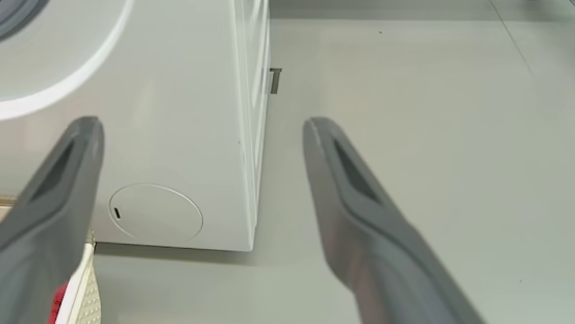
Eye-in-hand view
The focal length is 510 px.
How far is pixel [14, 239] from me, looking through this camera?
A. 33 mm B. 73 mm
B
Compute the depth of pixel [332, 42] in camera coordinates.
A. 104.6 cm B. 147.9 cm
A
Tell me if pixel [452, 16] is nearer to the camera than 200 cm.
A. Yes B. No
A
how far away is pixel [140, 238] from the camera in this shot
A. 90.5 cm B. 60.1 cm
B
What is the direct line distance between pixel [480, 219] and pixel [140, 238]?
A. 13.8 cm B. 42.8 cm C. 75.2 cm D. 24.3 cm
B
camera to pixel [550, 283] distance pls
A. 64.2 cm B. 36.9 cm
A
